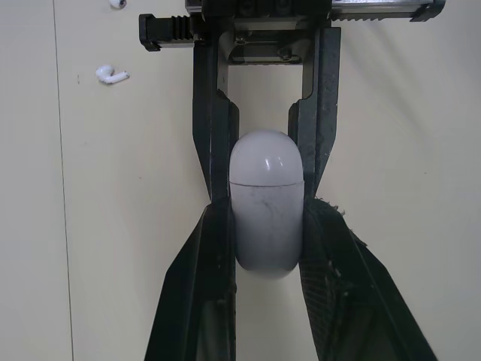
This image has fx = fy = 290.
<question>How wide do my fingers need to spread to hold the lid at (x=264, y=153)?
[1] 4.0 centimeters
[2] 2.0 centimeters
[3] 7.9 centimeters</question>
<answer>2</answer>
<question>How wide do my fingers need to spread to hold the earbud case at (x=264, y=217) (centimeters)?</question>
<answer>2.0 centimeters</answer>
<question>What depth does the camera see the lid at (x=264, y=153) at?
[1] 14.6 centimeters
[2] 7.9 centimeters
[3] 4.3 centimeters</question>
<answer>2</answer>
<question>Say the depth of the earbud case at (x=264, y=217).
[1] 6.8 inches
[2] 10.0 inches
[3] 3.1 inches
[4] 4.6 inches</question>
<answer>3</answer>
